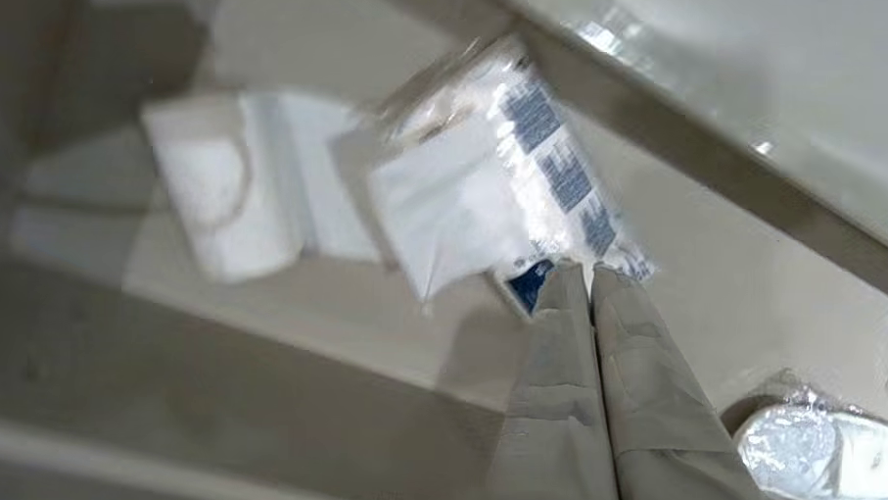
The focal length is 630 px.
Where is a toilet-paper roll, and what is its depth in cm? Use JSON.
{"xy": [209, 137], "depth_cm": 36.9}
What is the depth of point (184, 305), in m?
0.417
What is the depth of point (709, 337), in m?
0.550
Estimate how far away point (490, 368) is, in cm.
50.1
